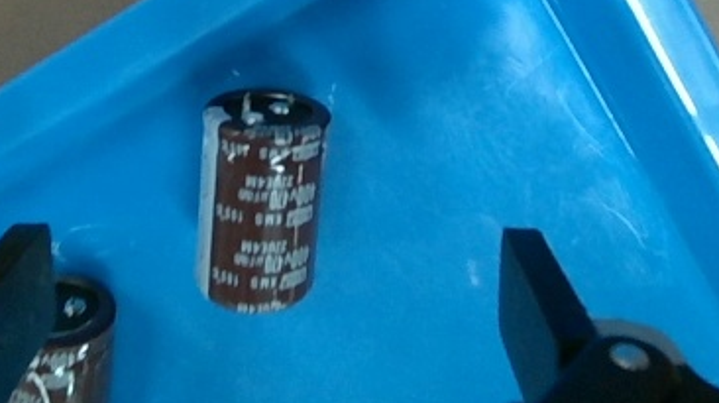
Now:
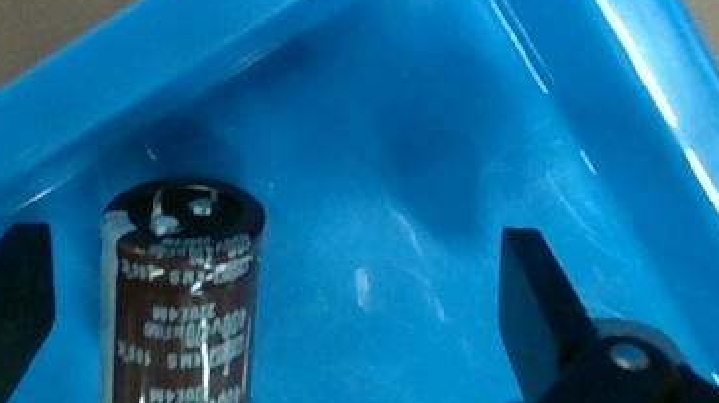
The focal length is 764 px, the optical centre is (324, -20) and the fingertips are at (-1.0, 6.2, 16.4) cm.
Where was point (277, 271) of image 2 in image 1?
[337, 165]
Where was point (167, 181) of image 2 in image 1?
[252, 90]
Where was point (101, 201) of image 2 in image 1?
[199, 102]
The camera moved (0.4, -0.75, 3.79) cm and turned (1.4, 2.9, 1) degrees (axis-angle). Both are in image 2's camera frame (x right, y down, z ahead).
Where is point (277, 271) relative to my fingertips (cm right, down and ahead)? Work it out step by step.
Same point in image 1: (337, 165)
Lens distortion: small
Corrected for the turn = (337, 165) rotated by (-1.4, -2.9, -1) degrees = (302, 185)
Parallax in y = 185 - 271 = -86 px
Pixels from centre = 185 - (-20) = 205 px
Depth = (focal length · move down - pixels from centre · move ahead) / parallax = (764 · (-0.75) - 205 · 3.79) / (-86) = (-573 - 776.95) / (-86) = -1349.95 / (-86) = 15.7 cm
Right of the camera = (x - centre x) · depth / focal length = (277 - 324) · 15.7 / 764 = -1.0 cm
Down from the camera = (y - centre y) · depth / focal length = (271 - (-20)) · 15.7 / 764 = 6.0 cm
From the fingertips = (right, down, depth) - fingertips = (-1.0, 6.0, 15.7) - (-1.0, 6.2, 16.4) = (0.0, -0.2, -0.7) cm
Between the fingers? yes
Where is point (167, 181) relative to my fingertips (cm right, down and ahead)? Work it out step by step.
Same point in image 1: (252, 90)
Lens distortion: small
Corrected for the turn = (252, 90) rotated by (-1.4, -2.9, -1) degrees = (215, 111)
Parallax in y = 111 - 181 = -70 px
Pixels from centre = 111 - (-20) = 131 px
Depth = (focal length · move down - pixels from centre · move ahead) / parallax = (764 · (-0.75) - 131 · 3.79) / (-70) = (-573 - 496.49) / (-70) = -1069.49 / (-70) = 15.3 cm
Right of the camera = (x - centre x) · depth / focal length = (167 - 324) · 15.3 / 764 = -3.1 cm
Down from the camera = (y - centre y) · depth / focal length = (181 - (-20)) · 15.3 / 764 = 4.0 cm
From the fingertips = (right, down, depth) - fingertips = (-3.1, 4.0, 15.3) - (-1.0, 6.2, 16.4) = (-2.1, -2.2, -1.1) cm
Between the fingers? no
